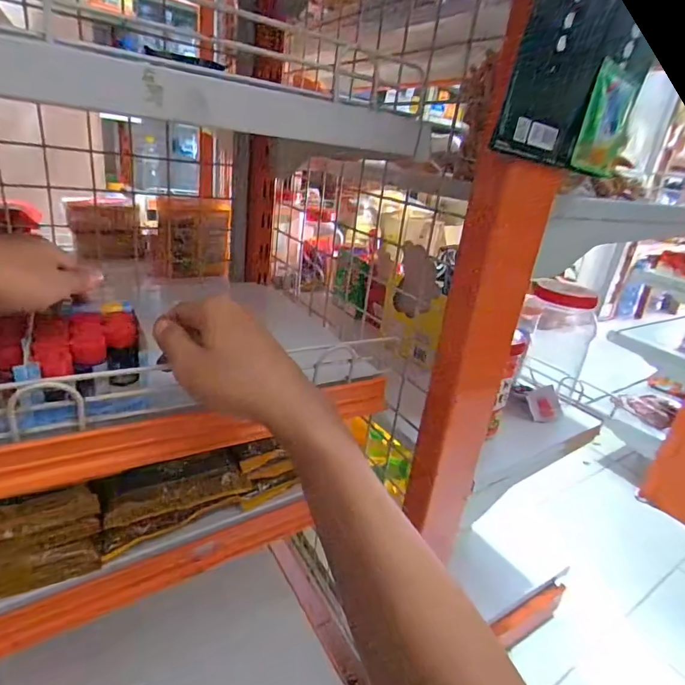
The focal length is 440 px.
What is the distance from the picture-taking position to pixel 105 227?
875 millimetres

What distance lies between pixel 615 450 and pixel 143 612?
1.338 metres

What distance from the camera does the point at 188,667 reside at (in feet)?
2.349

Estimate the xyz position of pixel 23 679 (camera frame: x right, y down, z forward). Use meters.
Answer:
(-0.474, 0.500, 0.654)

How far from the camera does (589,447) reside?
56.98 inches

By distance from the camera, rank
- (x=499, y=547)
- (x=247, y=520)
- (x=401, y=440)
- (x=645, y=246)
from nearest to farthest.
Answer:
(x=247, y=520) → (x=401, y=440) → (x=499, y=547) → (x=645, y=246)

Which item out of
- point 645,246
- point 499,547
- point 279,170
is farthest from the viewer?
point 645,246

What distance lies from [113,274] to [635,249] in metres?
2.601

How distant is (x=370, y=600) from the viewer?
0.270 m

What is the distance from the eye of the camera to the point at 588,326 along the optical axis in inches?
25.80

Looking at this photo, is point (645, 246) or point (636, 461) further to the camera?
point (645, 246)

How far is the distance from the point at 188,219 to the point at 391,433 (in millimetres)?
523

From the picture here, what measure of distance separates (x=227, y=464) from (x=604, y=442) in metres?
1.349

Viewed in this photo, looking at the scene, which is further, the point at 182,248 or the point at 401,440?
the point at 182,248

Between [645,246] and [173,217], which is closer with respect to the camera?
[173,217]

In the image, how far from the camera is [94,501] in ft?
1.306

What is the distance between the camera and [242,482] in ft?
1.584

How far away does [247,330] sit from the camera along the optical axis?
0.290 meters

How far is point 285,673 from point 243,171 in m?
0.796

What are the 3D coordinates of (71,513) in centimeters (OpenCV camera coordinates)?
(-24.2, 15.2, 39.3)

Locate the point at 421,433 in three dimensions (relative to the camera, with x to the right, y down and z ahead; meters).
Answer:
(0.086, 0.098, 0.474)

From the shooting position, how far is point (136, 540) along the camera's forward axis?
0.445 m

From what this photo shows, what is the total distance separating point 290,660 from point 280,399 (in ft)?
2.091
